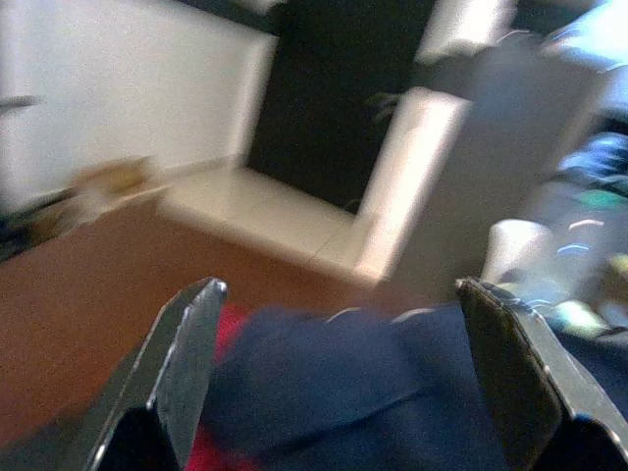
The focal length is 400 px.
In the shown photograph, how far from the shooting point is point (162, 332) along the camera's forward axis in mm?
80

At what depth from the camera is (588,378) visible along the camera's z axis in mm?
71

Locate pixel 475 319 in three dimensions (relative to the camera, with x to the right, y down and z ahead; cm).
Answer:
(4.0, 2.1, 10.1)

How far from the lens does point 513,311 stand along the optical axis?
8.6 cm

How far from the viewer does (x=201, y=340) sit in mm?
92

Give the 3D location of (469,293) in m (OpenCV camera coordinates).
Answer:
(0.041, 0.016, 0.107)

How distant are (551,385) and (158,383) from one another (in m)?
0.068

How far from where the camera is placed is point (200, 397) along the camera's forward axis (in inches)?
3.53

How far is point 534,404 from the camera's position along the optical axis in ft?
0.236

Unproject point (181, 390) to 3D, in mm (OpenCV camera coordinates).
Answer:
(-27, 30, 78)

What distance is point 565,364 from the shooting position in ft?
0.239

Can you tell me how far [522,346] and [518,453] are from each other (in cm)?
2.0

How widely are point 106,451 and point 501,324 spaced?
0.253 feet

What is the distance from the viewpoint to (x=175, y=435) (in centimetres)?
7.3

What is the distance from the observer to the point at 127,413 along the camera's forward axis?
6.4 centimetres
